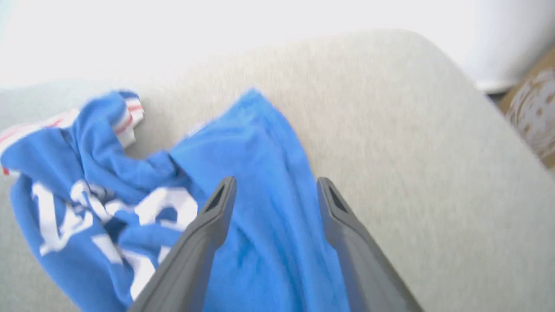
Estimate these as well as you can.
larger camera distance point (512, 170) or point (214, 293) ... Point (512, 170)
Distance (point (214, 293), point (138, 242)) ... 72 mm
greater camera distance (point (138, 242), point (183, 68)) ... Point (183, 68)
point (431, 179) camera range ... 207 mm
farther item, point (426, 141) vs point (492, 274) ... Point (426, 141)
